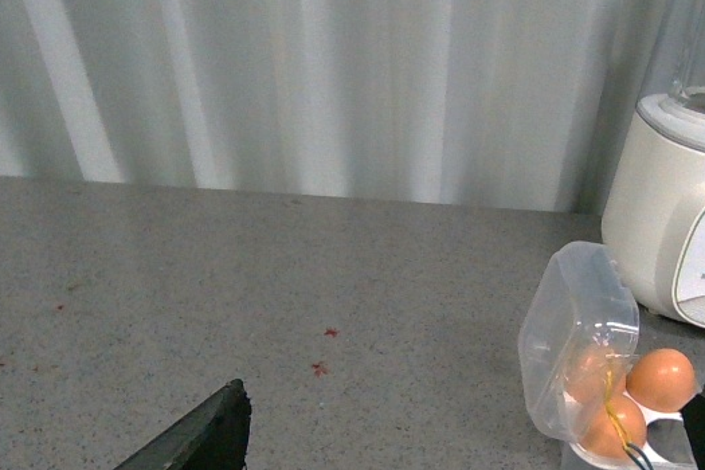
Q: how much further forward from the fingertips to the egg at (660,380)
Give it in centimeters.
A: roughly 19.8 cm
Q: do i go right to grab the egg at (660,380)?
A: yep
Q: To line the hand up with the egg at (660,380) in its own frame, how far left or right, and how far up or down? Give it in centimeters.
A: right: 15.1 cm, down: 16.1 cm
